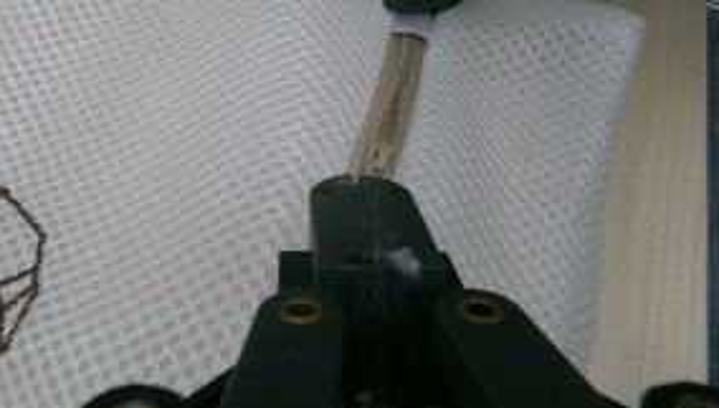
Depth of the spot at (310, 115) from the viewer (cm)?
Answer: 17 cm.
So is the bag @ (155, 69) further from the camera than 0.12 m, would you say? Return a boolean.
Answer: True
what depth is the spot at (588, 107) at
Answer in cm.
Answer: It's 18 cm away.
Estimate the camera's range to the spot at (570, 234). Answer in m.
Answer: The spot at (570, 234) sits about 0.16 m away.
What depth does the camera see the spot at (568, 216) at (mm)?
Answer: Its depth is about 165 mm.
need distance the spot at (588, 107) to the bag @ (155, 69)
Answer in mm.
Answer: They're about 138 mm apart.
